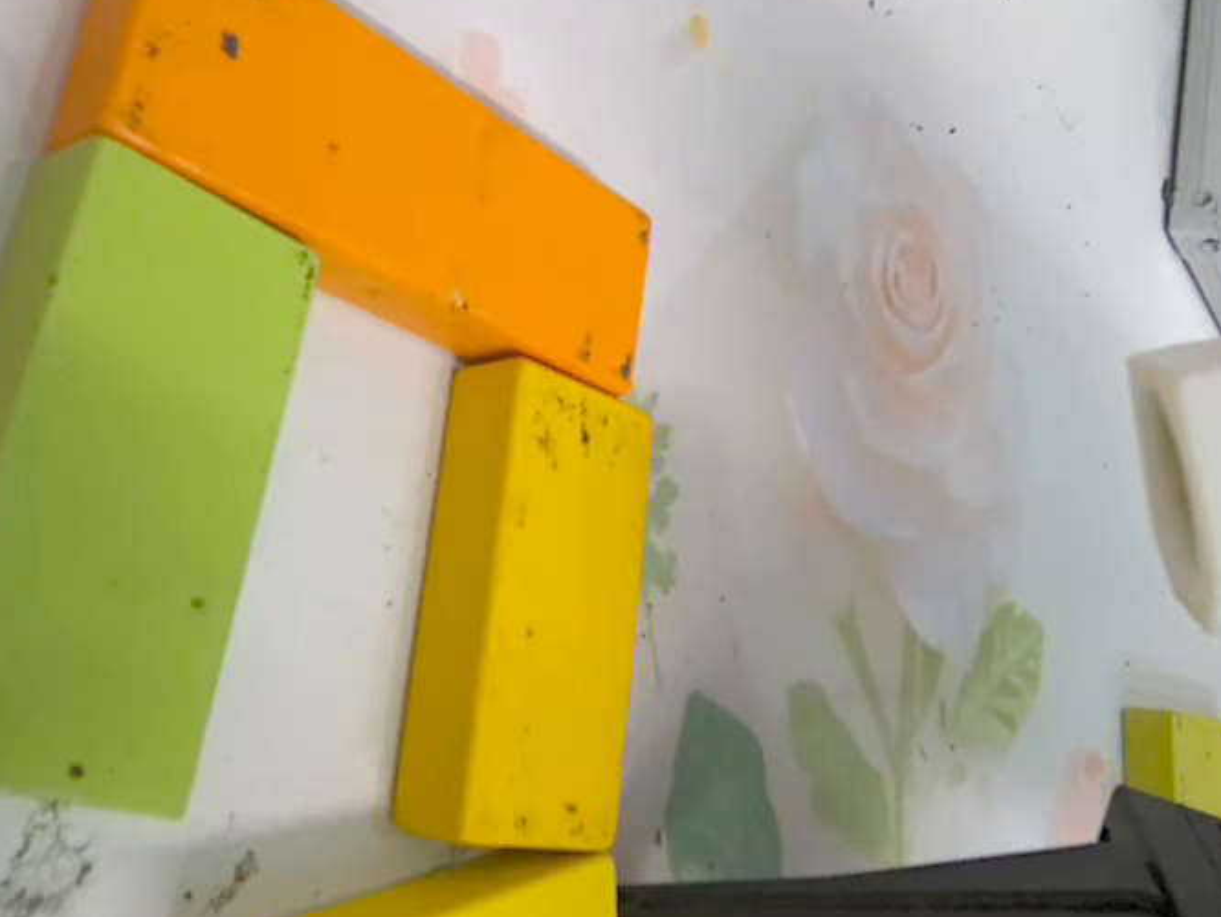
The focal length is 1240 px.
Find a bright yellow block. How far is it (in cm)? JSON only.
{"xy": [510, 771], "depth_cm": 15.7}
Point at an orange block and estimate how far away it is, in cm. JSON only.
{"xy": [228, 66], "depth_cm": 13.8}
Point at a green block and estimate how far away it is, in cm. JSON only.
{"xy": [44, 662], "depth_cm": 11.7}
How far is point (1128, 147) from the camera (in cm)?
39.9
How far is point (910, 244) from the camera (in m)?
0.282
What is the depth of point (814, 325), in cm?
24.9
